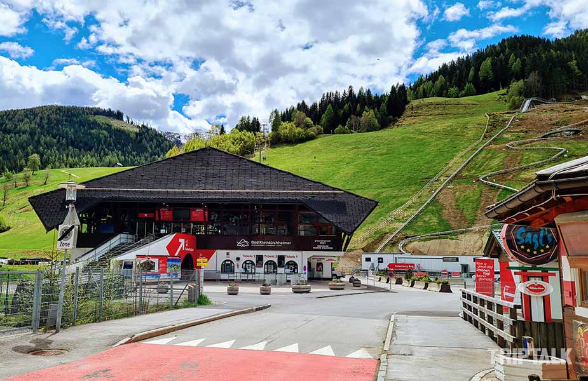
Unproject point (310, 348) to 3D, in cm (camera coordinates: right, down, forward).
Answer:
(43, 411, 1237)

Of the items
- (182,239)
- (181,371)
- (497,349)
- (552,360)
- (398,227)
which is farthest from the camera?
(398,227)

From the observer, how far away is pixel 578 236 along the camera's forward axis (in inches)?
225

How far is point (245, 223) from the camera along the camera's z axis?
53.4 metres

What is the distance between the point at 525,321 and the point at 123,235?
4719 centimetres

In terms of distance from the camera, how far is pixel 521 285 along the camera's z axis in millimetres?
9125

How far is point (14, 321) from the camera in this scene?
13.2 meters

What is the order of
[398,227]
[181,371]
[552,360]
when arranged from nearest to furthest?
[552,360], [181,371], [398,227]

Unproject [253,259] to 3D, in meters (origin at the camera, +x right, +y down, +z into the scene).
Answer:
(-4.36, 7.39, 51.12)

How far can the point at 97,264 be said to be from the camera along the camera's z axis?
127 feet

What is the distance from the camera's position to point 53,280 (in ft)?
47.6

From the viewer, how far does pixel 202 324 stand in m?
16.7

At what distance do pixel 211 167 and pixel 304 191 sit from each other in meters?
12.4

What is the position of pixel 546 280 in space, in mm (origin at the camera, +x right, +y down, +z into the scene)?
(4823, 1727, 9094)

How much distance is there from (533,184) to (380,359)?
248 inches

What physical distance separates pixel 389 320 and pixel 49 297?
495 inches

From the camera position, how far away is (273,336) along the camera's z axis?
560 inches

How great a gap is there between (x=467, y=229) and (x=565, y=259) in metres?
67.6

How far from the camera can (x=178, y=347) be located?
11906 mm

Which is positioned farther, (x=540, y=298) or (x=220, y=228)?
(x=220, y=228)

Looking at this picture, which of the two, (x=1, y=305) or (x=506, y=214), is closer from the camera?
(x=506, y=214)

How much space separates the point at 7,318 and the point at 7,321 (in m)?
0.09

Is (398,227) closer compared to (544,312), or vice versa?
(544,312)
